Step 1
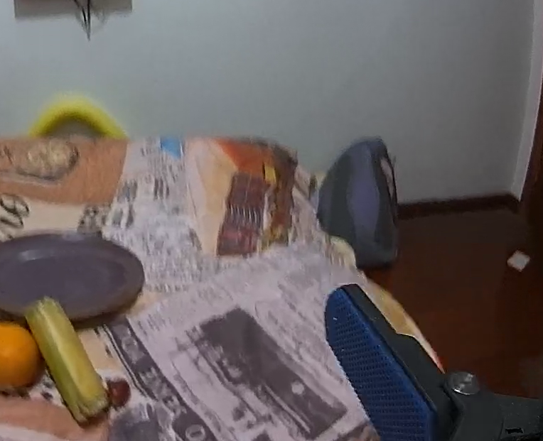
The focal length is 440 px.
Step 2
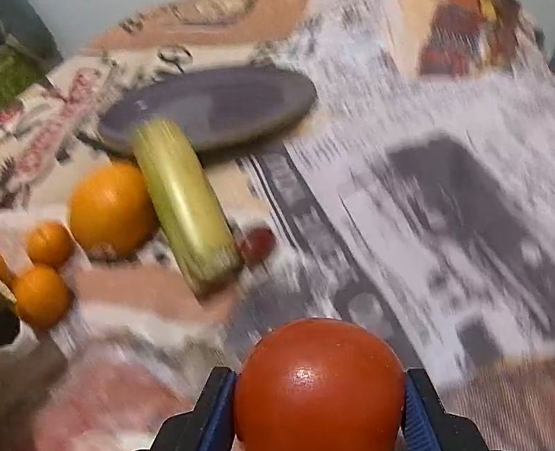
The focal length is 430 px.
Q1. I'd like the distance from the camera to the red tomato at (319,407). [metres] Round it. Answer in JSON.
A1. {"value_m": 0.1}

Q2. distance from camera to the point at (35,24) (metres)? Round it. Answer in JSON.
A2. {"value_m": 1.3}

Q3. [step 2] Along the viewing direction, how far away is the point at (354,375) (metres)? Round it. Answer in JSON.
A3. {"value_m": 0.1}

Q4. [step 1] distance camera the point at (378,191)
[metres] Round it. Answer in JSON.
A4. {"value_m": 1.5}

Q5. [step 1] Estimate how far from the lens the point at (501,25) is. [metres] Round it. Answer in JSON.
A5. {"value_m": 1.7}

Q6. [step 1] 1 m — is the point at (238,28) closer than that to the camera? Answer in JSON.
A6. {"value": false}

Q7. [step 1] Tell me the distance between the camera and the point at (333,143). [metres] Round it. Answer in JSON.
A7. {"value_m": 1.7}

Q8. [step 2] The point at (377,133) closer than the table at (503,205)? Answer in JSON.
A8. {"value": false}

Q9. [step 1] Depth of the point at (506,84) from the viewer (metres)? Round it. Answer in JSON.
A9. {"value_m": 1.8}

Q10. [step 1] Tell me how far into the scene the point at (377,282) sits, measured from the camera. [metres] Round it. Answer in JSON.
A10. {"value_m": 1.5}

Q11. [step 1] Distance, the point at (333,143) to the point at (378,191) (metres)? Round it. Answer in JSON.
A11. {"value_m": 0.3}

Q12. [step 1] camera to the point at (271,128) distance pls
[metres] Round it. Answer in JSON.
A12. {"value_m": 1.6}

